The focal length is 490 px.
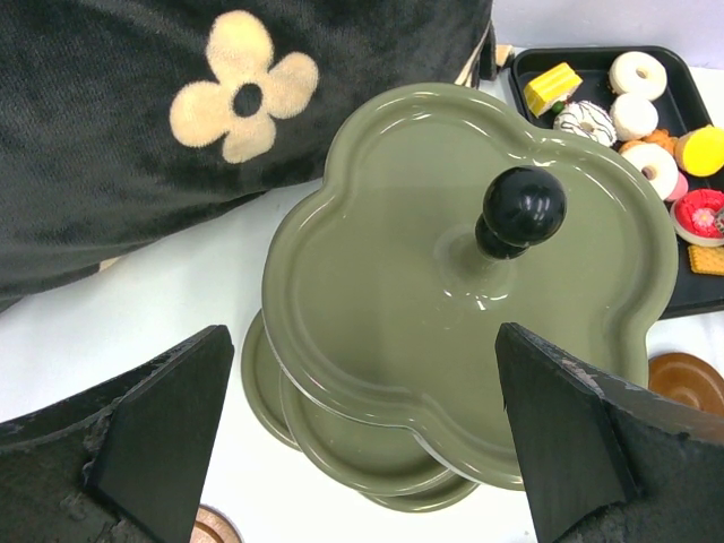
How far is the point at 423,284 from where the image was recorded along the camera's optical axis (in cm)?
23.2

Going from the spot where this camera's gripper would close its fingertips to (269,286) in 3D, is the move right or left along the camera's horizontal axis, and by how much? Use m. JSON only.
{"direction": "left", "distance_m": 0.041}

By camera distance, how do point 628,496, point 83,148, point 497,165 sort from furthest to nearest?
point 83,148, point 497,165, point 628,496

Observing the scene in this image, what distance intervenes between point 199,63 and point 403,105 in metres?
0.13

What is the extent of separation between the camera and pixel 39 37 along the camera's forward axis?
25.0 centimetres

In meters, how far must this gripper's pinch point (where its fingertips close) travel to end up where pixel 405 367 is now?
0.07

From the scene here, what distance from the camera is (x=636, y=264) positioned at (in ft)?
0.79

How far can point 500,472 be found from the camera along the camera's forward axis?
0.653 ft

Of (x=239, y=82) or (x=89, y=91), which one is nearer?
(x=89, y=91)

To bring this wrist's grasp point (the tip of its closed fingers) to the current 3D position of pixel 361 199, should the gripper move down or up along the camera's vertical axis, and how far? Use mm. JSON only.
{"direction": "up", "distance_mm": 55}

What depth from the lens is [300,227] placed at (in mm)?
229

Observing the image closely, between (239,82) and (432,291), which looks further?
(239,82)

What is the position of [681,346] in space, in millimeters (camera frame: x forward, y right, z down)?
(504, 336, 79)

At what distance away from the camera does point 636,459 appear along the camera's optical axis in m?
0.07

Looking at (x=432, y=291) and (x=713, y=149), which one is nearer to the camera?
(x=432, y=291)

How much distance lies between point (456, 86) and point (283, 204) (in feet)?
0.90

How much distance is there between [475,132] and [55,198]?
0.26m

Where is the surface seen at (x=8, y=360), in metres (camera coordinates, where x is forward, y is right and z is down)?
(0.421, -0.304, 0.076)

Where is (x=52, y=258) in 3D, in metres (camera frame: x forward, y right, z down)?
(0.353, -0.222, -0.009)

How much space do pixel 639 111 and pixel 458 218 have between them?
1.482 ft

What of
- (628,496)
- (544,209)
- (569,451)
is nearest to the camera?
(628,496)

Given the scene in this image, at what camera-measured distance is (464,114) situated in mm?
263

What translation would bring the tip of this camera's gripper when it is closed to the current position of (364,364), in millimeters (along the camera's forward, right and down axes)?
(66, 1, 22)

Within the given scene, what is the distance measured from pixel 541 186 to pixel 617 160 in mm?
112

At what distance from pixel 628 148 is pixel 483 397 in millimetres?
457

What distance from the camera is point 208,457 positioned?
0.13 metres

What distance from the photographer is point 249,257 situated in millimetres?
479
